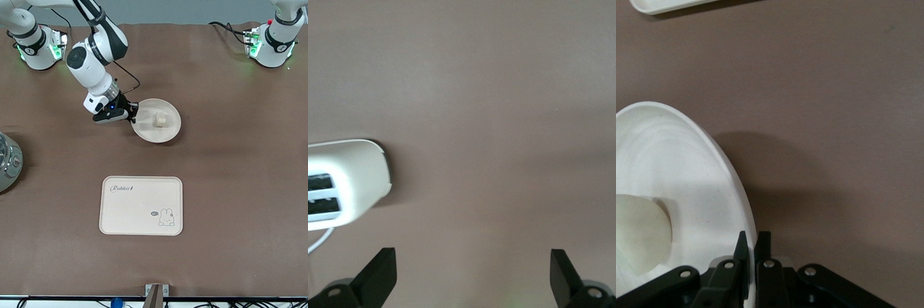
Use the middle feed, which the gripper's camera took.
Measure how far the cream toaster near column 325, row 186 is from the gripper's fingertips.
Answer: 39.7cm.
